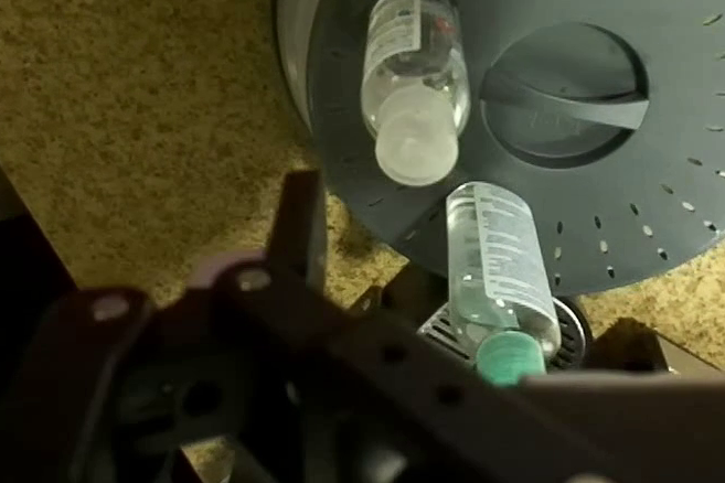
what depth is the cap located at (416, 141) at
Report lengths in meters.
0.230 meters.
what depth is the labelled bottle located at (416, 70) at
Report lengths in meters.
0.243 meters.
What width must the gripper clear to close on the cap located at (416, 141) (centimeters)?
2.3 centimeters.
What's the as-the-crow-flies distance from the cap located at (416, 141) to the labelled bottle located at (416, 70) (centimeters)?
2.5 centimeters.
